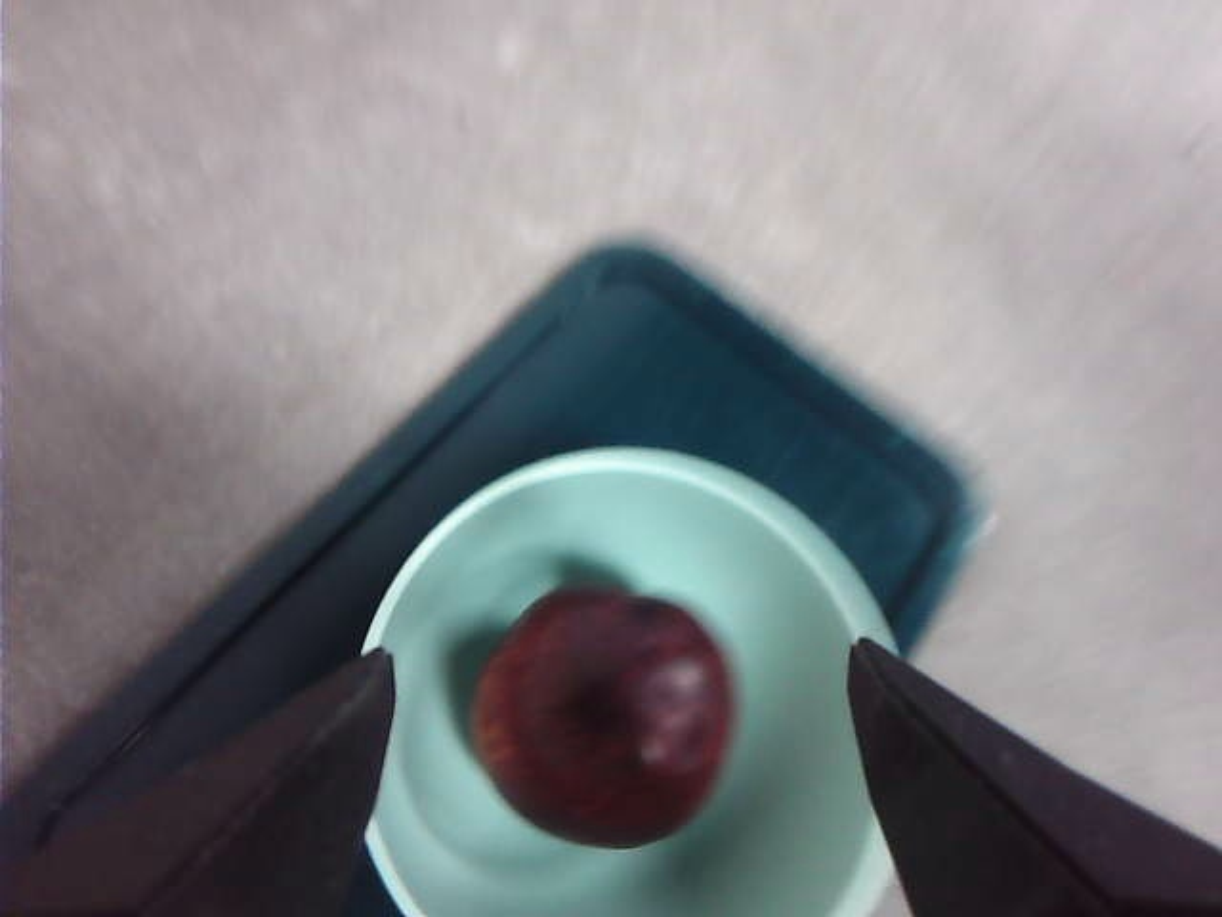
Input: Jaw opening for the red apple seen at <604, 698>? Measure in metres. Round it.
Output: 0.06 metres or so.
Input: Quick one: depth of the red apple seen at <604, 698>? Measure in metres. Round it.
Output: 0.19 metres or so.
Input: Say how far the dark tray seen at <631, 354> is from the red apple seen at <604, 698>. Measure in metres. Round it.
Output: That's roughly 0.14 metres.
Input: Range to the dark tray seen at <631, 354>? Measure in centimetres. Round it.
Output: 29 centimetres.
